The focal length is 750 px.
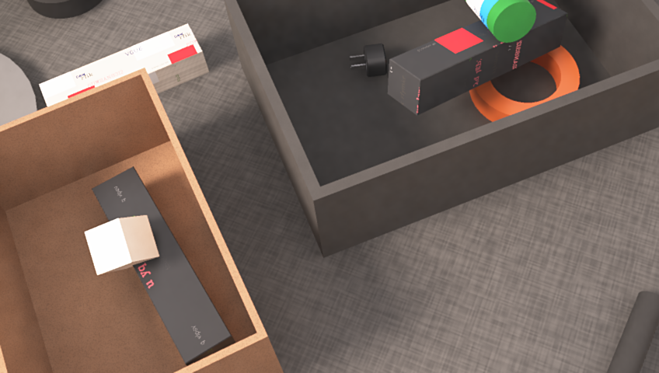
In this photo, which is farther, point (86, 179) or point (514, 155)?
point (86, 179)

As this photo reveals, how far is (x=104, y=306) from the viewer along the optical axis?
734 mm

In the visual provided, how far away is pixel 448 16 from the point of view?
2.901ft

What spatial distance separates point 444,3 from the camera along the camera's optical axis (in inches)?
35.21

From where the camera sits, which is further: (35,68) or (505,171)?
(35,68)

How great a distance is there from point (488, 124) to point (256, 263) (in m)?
0.263

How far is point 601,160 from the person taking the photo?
2.560ft

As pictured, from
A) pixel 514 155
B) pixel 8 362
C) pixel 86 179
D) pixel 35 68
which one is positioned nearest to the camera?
pixel 8 362

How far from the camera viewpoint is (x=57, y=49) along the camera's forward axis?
90.3 cm

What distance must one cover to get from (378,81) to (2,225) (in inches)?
16.68

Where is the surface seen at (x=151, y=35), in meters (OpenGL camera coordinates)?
(-0.214, 0.181, -0.904)

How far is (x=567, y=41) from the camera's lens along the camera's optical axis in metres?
0.855

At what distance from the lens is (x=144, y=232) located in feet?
2.307

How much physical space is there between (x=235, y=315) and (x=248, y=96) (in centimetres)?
26.0

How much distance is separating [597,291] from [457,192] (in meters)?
0.161

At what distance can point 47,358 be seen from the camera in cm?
70.6

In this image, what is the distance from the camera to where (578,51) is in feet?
2.778

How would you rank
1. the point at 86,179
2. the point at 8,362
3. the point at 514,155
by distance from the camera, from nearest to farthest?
the point at 8,362
the point at 514,155
the point at 86,179

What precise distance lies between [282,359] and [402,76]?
0.289 metres

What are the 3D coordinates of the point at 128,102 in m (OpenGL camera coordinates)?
(-0.199, 0.083, -0.746)

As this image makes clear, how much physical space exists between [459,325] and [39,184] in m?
0.451

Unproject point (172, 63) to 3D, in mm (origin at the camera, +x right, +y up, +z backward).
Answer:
(-174, 136, -832)

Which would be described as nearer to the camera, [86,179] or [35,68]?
[86,179]
